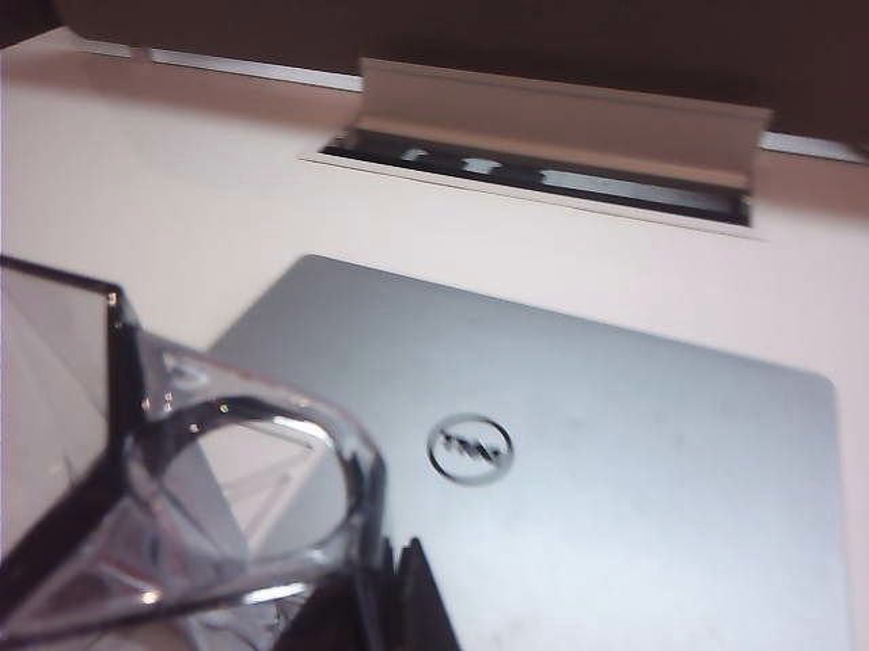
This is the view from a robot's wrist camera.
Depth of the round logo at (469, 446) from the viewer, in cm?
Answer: 29 centimeters
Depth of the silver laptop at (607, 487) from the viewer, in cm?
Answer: 28 centimeters
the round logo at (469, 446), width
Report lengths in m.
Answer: 0.04 meters
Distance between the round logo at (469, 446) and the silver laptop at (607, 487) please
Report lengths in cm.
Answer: 6 centimeters
